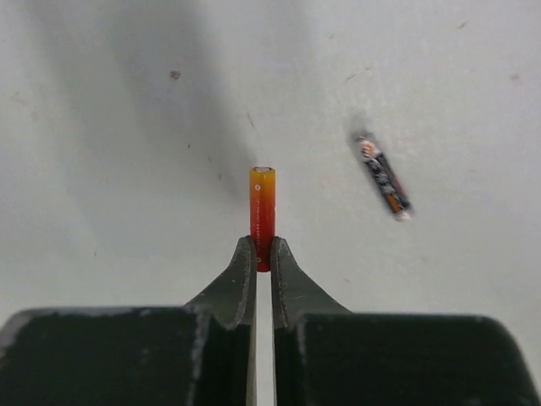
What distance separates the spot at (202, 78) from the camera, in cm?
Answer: 14.9 cm
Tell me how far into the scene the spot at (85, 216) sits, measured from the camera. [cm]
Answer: 16.6 cm
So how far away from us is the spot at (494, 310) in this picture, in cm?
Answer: 17.9 cm
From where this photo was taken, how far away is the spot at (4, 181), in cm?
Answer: 16.1 cm
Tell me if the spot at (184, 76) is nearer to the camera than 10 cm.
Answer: no
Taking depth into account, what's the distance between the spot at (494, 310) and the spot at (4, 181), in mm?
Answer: 249 mm
